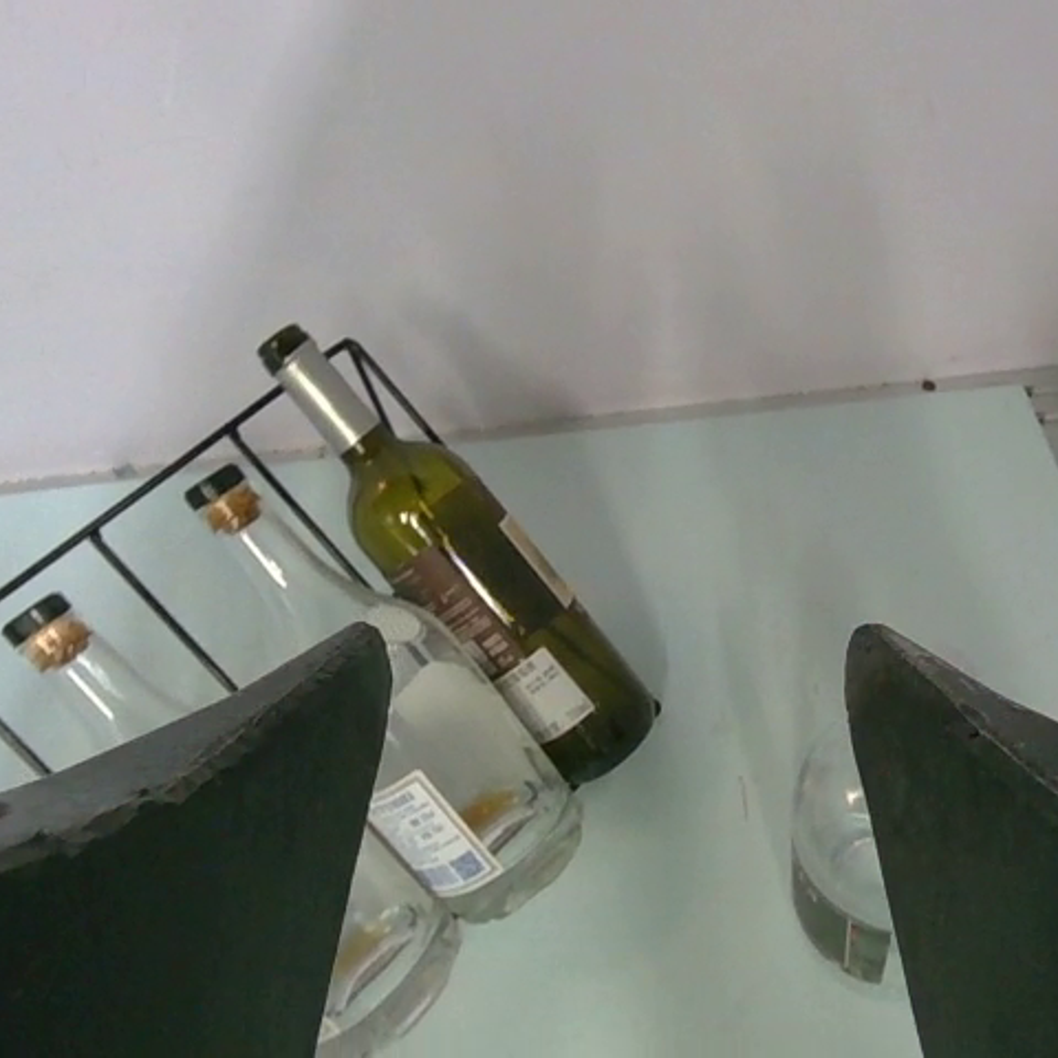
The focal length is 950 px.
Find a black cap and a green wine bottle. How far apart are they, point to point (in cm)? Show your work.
Black cap: at (228, 474), depth ≈ 42.8 cm
Green wine bottle: at (448, 549), depth ≈ 49.8 cm
Gap in the image plane ≈ 9.5 cm
Depth gap = 49.8 − 42.8 = 7.0 cm
Straight-line distance = √(gap in the image plane² + depth gap²) = √(9.5² + 7.0²) = 11.8 cm
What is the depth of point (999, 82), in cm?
58.7
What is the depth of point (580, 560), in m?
0.672
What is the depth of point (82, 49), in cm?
55.6
